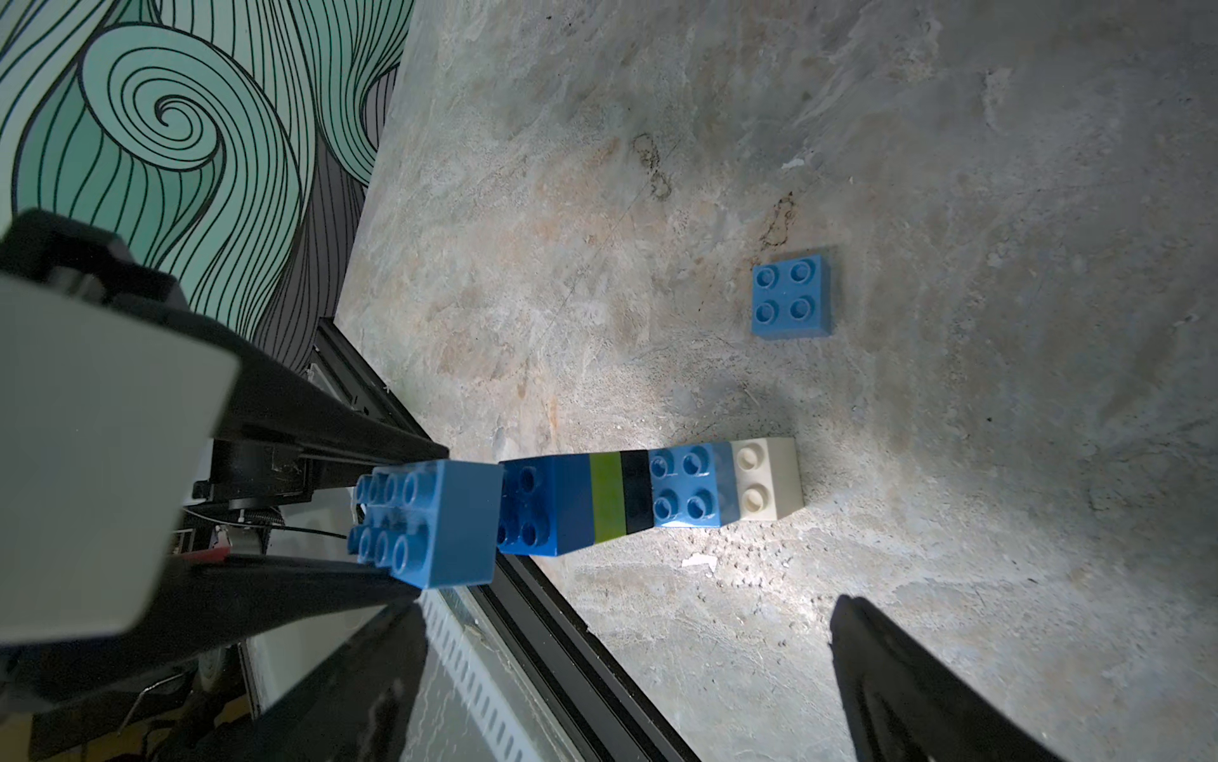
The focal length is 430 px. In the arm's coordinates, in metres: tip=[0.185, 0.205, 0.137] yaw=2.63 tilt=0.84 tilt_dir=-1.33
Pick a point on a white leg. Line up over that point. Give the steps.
White leg: pixel (764, 479)
Where the gripper would land: (796, 519)
Offset right in the picture ≈ -0.002 m
Offset up in the picture ≈ 0.020 m
Picture right, in the arm's axes = (cos(yaw), sin(yaw)) = (cos(2.63), sin(2.63)) = (-0.872, 0.490)
Picture up, in the arm's axes = (-sin(yaw), cos(yaw)) = (-0.490, -0.872)
Move = offset right · picture right + offset up · picture up = -0.002 · (-0.872, 0.490) + 0.020 · (-0.490, -0.872) = (-0.008, -0.018) m
Target = tip + move = (0.185, 0.205) + (-0.008, -0.018) = (0.177, 0.187) m
Distance to move = √((-0.008)² + (-0.018)²) = 0.01970 m
Already lined up (within 0.02 m)? 0.01970 < 0.02, so yes
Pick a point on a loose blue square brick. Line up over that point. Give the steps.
Loose blue square brick: pixel (791, 296)
Where the gripper would land: (796, 519)
Offset right in the picture ≈ 0.006 m
Offset up in the picture ≈ 0.095 m
Picture right, in the arm's axes = (cos(yaw), sin(yaw)) = (cos(2.63), sin(2.63)) = (-0.872, 0.490)
Picture up, in the arm's axes = (-sin(yaw), cos(yaw)) = (-0.490, -0.872)
Move = offset right · picture right + offset up · picture up = 0.006 · (-0.872, 0.490) + 0.095 · (-0.490, -0.872) = (-0.052, -0.080) m
Target = tip + move = (0.185, 0.205) + (-0.052, -0.080) = (0.133, 0.125) m
Distance to move = √((-0.052)² + (-0.080)²) = 0.095 m
Already lined up (within 0.02 m)? 0.095 ≥ 0.02, so no
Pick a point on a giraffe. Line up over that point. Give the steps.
Giraffe: pixel (635, 493)
Where the gripper would land: (796, 519)
Offset right in the picture ≈ -0.046 m
Offset up in the picture ≈ 0.014 m
Picture right, in the arm's axes = (cos(yaw), sin(yaw)) = (cos(2.63), sin(2.63)) = (-0.872, 0.490)
Picture up, in the arm's axes = (-sin(yaw), cos(yaw)) = (-0.490, -0.872)
Move = offset right · picture right + offset up · picture up = -0.046 · (-0.872, 0.490) + 0.014 · (-0.490, -0.872) = (0.033, -0.035) m
Target = tip + move = (0.185, 0.205) + (0.033, -0.035) = (0.218, 0.170) m
Distance to move = √(0.033² + (-0.035)²) = 0.048 m
Already lined up (within 0.02 m)? 0.048 ≥ 0.02, so no
